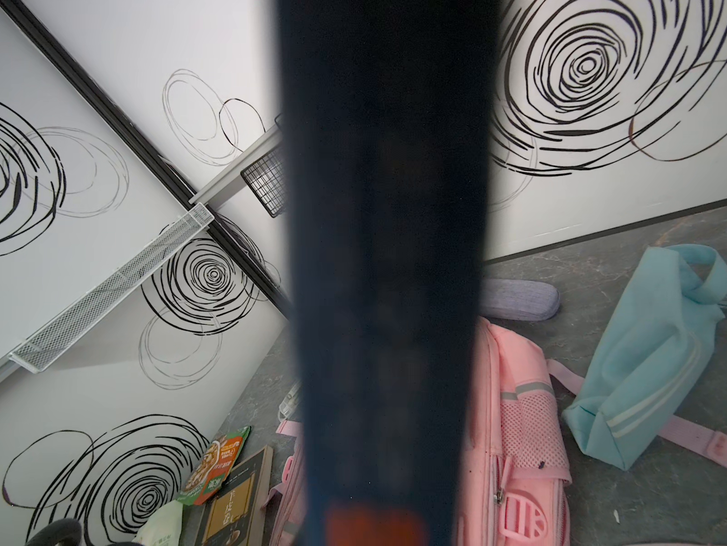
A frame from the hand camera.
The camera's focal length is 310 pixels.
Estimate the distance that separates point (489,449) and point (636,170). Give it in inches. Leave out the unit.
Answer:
17.9
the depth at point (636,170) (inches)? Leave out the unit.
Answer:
18.2
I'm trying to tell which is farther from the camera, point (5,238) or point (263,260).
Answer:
point (263,260)
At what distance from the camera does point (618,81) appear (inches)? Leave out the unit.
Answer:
16.3
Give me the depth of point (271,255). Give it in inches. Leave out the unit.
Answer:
37.7
